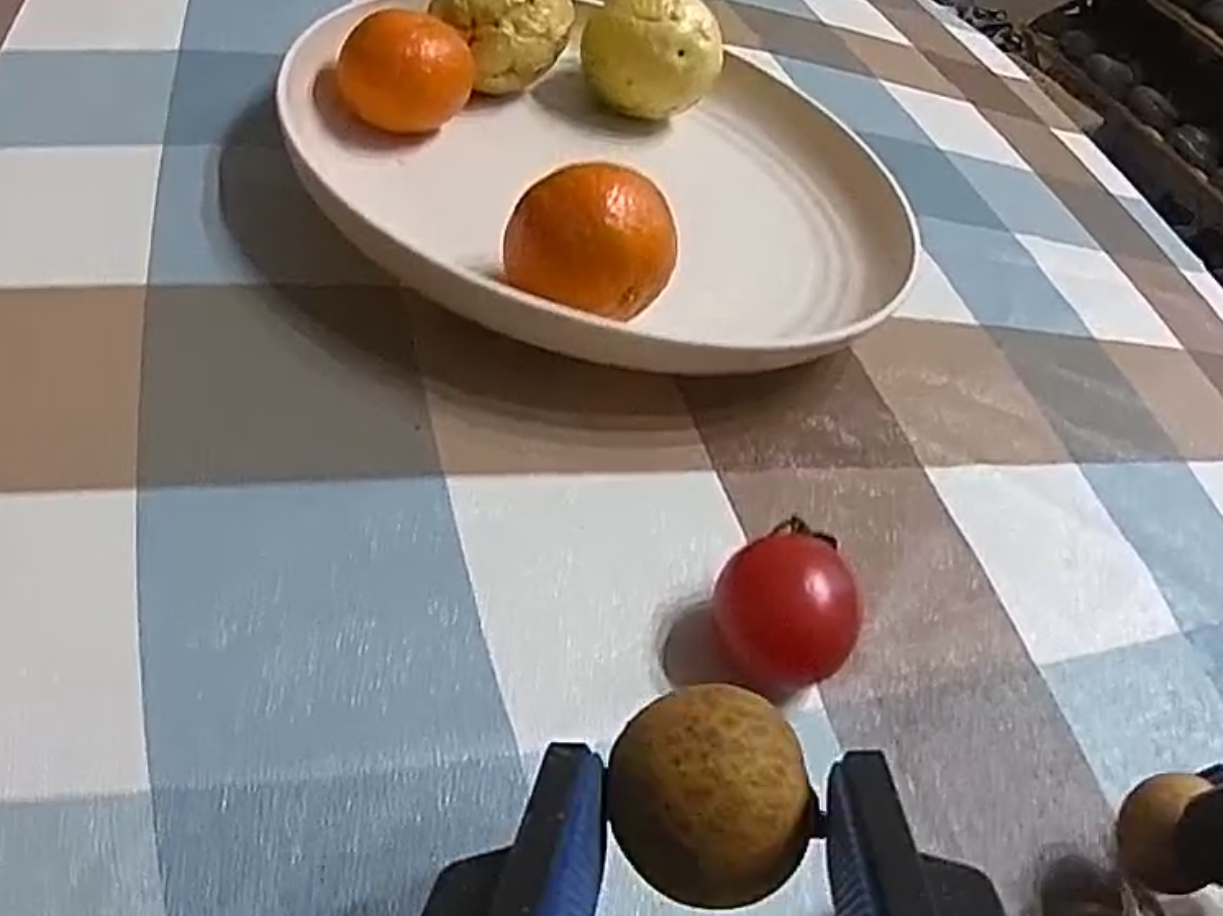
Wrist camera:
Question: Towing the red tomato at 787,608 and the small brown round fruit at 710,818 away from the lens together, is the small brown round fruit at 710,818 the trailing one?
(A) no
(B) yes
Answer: B

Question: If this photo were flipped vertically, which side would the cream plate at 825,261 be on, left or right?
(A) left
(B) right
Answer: B

